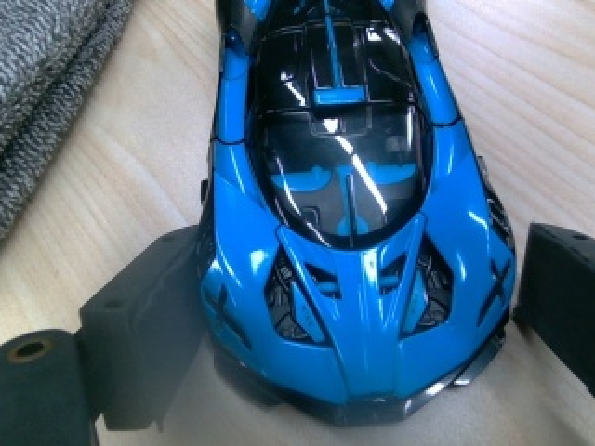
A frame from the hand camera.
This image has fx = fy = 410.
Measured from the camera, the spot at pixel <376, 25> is 0.090 m away.
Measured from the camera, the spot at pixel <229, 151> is 0.095 m away.
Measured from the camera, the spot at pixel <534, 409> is 0.086 m away.
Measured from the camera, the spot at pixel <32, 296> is 0.111 m away.
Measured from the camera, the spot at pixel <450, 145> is 0.092 m away.
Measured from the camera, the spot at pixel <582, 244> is 0.073 m away.
